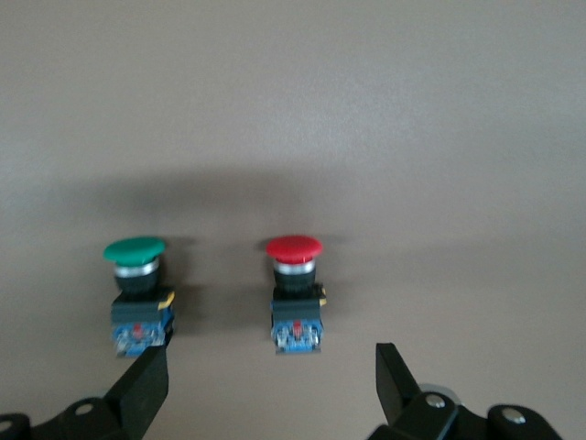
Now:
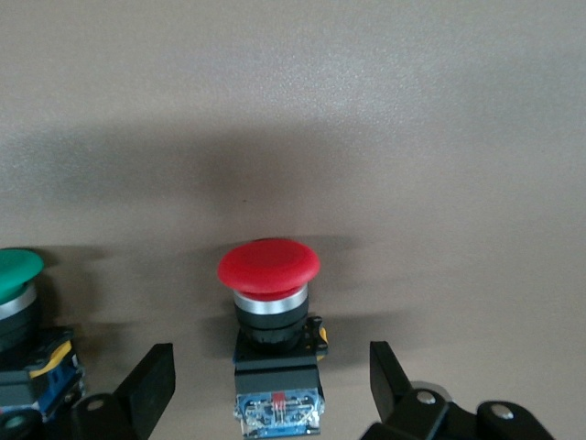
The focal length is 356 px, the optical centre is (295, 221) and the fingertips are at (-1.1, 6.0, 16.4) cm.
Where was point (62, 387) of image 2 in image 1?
[167, 321]
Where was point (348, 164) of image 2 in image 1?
[340, 193]
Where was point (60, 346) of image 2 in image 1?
[169, 295]
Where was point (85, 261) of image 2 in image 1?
[184, 246]
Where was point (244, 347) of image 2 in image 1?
[278, 294]
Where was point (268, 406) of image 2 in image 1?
[291, 331]
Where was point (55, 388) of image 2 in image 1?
[166, 319]
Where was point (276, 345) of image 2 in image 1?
[297, 293]
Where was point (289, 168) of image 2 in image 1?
[306, 194]
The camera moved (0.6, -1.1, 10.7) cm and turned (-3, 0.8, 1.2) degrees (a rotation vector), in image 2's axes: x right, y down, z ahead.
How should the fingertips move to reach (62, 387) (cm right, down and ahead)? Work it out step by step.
Same point in image 1: (167, 321)
Lens distortion: small
Without the rotation = (167, 321) rotated by (3, -0.8, -1.2) degrees = (165, 304)
Parallax in x = 165 - 62 = 103 px
Pixels from centre = 165 - 295 = -130 px
Depth = (focal length * move right - pixels from centre * move ahead) / parallax = (356 * 0.6 - (-130) * 10.7) / 103 = (213.6 - (-1391)) / 103 = 1604.6 / 103 = 15.6 cm
Right of the camera ≈ -10.4 cm
Down from the camera ≈ 7.3 cm
Offset = (right, down, depth) - fingertips = (-10.4, 7.3, 15.6) - (-1.1, 6.0, 16.4) = (-9.3, 1.3, -0.8) cm
Between the fingers? no
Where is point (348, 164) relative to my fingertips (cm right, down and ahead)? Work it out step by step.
Same point in image 1: (340, 193)
Lens distortion: small
Without the rotation = (340, 193) rotated by (3, -0.8, -1.2) degrees = (334, 173)
Parallax in x = 334 - 348 = -14 px
Pixels from centre = 334 - 295 = 39 px
Depth = (focal length * move right - pixels from centre * move ahead) / parallax = (356 * 0.6 - 39 * 10.7) / (-14) = (213.6 - 417.3) / (-14) = -203.7 / (-14) = 14.5 cm
Right of the camera = (x - centre x) * depth / focal length = (348 - 295) * 14.5 / 356 = 2.2 cm
Down from the camera = (y - centre y) * depth / focal length = (164 - 221) * 14.5 / 356 = -2.3 cm
Offset = (right, down, depth) - fingertips = (2.2, -2.3, 14.5) - (-1.1, 6.0, 16.4) = (3.3, -8.3, -1.9) cm
Between the fingers? no
